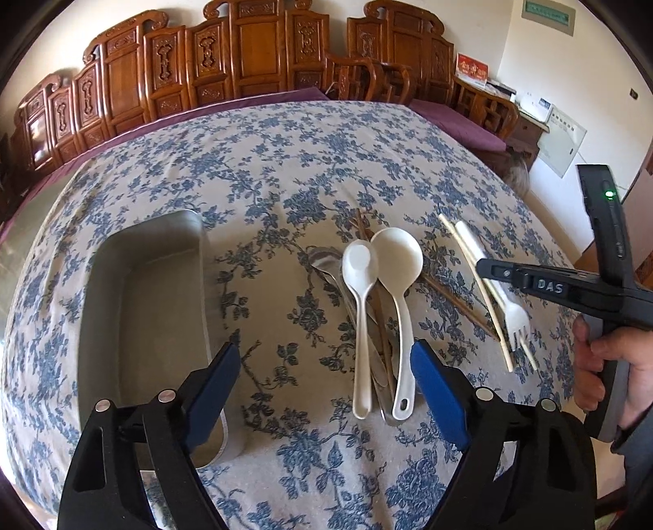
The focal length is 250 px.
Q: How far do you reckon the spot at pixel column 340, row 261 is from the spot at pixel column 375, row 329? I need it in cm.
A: 7.7
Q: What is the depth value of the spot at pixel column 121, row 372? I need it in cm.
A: 15.5
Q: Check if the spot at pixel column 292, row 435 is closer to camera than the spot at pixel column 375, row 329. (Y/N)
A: Y
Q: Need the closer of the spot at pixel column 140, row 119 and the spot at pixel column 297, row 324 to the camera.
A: spot at pixel column 297, row 324
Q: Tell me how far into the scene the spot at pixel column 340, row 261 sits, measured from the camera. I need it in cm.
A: 24.3
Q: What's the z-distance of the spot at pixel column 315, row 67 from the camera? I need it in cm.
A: 91.5
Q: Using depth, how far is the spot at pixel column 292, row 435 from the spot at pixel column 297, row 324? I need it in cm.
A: 9.0
